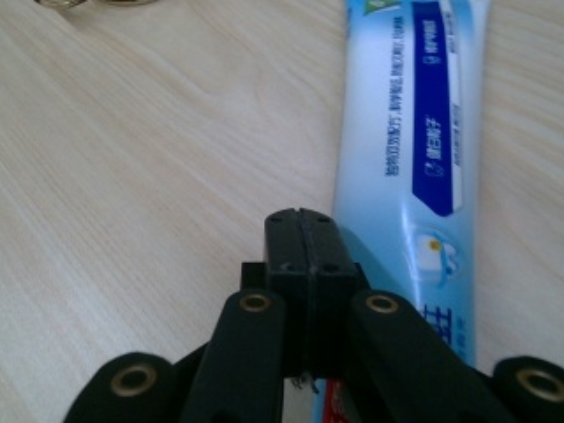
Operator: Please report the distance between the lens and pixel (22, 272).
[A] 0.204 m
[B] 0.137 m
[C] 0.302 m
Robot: B
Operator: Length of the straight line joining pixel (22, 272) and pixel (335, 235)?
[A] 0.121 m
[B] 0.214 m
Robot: A
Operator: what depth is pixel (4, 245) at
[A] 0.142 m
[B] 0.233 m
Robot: A
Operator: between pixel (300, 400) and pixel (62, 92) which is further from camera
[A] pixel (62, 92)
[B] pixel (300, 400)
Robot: A
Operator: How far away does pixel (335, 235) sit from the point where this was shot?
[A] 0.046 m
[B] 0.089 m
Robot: B
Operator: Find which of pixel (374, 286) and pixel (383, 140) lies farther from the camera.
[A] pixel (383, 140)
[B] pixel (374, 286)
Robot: A
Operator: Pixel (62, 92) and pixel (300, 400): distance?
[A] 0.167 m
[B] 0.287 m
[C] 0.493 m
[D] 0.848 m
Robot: A
